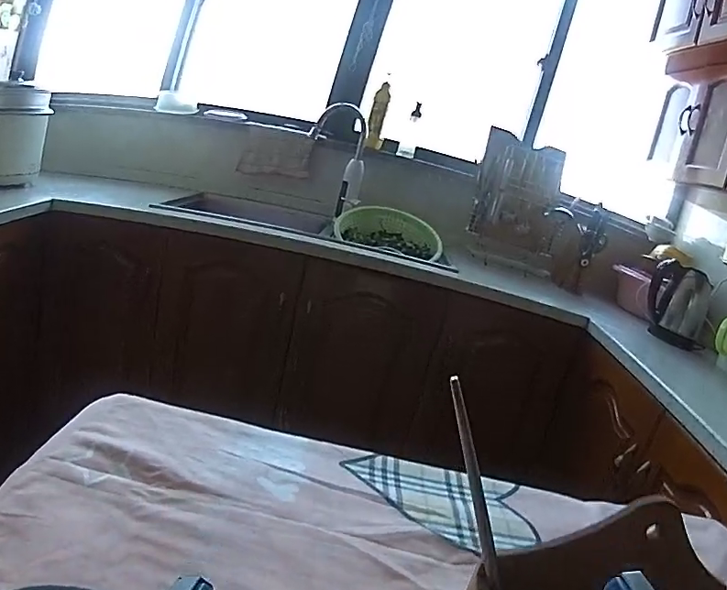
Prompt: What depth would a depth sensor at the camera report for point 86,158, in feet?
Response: 6.2 ft

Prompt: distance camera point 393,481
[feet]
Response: 1.7 ft

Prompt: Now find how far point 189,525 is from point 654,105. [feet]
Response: 6.8 ft

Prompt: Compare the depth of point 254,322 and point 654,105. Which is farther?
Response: Point 654,105

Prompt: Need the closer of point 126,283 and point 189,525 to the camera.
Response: Point 189,525

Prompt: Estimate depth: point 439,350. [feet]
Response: 4.6 ft

